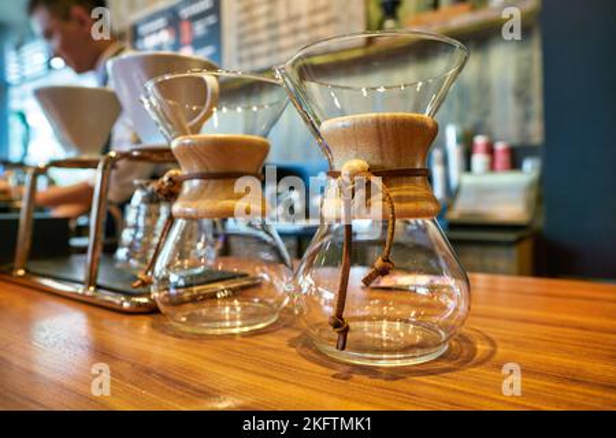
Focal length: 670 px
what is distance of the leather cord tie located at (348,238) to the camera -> Around 0.406 m.
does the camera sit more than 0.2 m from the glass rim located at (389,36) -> yes
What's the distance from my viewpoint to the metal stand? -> The metal stand sits about 0.636 m away.
